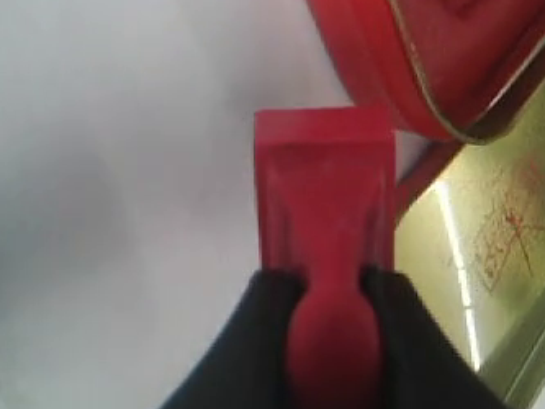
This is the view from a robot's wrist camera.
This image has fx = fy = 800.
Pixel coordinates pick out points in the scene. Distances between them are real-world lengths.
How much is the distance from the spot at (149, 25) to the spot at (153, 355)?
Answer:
57mm
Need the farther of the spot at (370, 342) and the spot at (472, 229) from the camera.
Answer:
the spot at (472, 229)
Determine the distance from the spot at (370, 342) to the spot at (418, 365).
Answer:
9mm
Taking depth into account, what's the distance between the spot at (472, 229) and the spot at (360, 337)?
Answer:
122mm
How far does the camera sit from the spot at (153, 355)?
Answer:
146mm
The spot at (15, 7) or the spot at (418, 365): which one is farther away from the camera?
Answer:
the spot at (15, 7)
